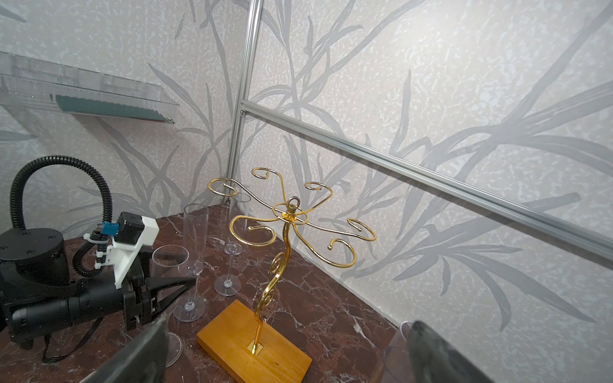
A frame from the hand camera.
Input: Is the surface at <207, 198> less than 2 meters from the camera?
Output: Yes
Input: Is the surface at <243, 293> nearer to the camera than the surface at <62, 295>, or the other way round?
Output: surface at <62, 295>
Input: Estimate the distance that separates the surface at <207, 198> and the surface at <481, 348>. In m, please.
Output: 0.987
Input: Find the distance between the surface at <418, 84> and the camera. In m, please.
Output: 0.612
